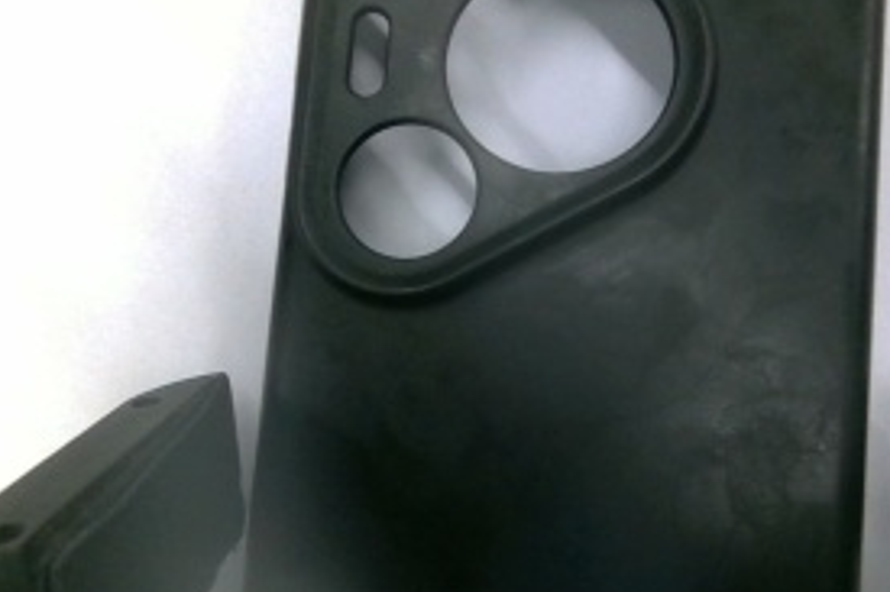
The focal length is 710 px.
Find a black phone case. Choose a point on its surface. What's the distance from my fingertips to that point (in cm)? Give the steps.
Where the fingertips would meet: pixel (569, 392), depth ~ 11.2 cm
Black phone case: pixel (574, 402), depth ~ 9.0 cm
Forward = object depth - fingertip depth = 9.0 - 11.2 = -2.2 cm
Right of the fingertips ~ -0.1 cm
Down from the fingertips ~ 0.0 cm
Total distance = sqrt(forward**2 + right**2 + down**2) = sqrt((-2.2)**2 + (-0.1)**2 + 0.0**2) = 2.2 cm
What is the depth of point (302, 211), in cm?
9.4
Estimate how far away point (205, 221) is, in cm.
10.5
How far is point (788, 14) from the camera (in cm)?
9.1
